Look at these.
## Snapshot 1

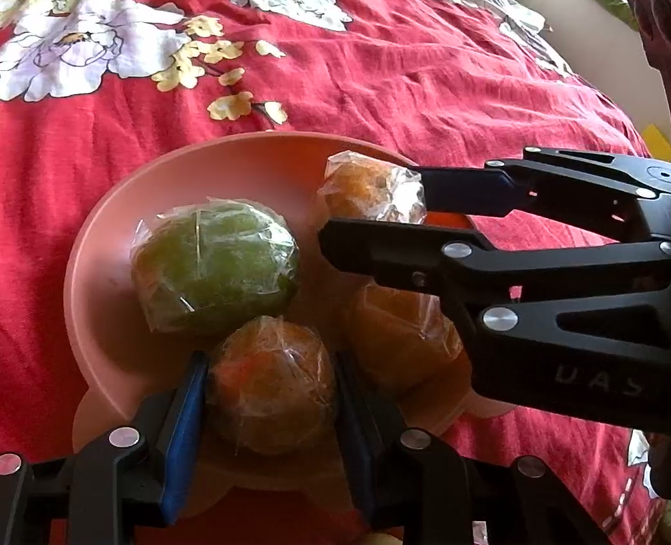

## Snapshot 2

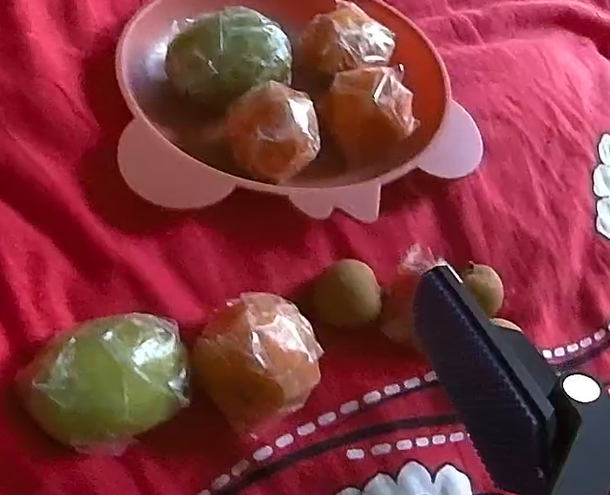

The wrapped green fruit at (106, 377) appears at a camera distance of 0.14 meters.
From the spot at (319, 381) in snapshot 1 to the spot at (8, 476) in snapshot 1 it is 0.08 meters.
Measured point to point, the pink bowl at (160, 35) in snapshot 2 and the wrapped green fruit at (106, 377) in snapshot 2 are 0.16 meters apart.
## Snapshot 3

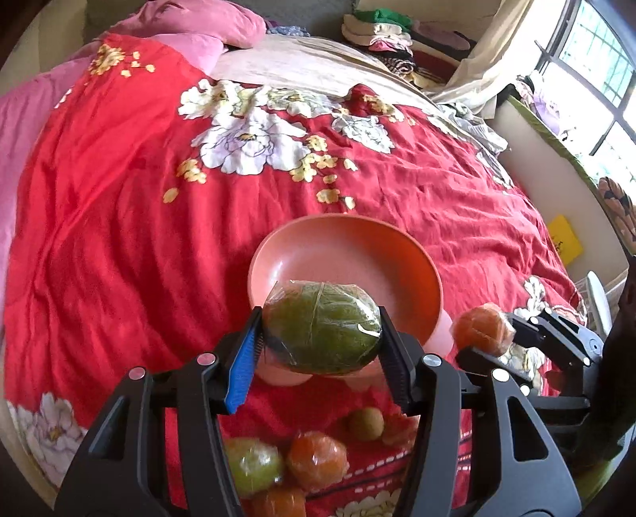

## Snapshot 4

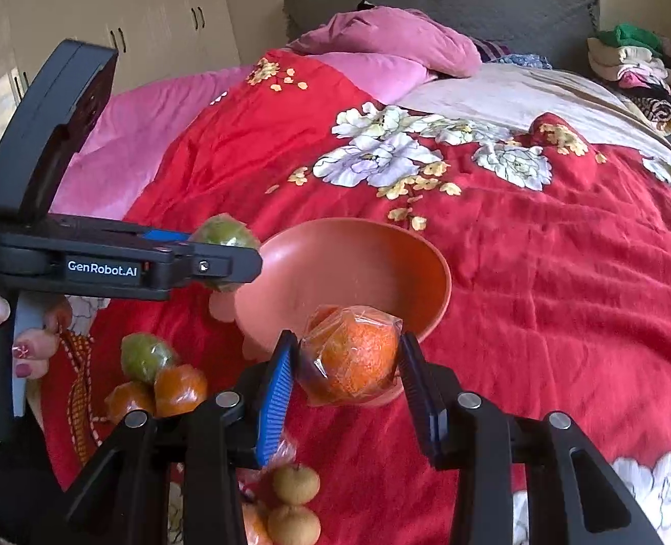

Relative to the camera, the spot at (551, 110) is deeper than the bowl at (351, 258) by 0.29 meters.
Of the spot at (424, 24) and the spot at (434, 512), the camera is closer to the spot at (434, 512).
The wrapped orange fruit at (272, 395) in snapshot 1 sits 0.09 meters from the camera.
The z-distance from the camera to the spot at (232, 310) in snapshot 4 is 0.21 meters.
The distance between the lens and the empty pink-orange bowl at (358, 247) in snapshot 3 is 0.22 meters.
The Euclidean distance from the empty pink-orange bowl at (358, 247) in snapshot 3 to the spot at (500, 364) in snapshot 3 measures 0.15 meters.
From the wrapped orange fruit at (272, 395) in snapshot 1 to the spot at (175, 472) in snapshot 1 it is 0.03 meters.
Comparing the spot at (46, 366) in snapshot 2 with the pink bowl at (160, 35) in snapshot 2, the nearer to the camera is the spot at (46, 366) in snapshot 2.
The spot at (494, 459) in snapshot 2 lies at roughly 0.08 meters from the camera.
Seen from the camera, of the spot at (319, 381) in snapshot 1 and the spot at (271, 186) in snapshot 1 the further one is the spot at (271, 186) in snapshot 1.
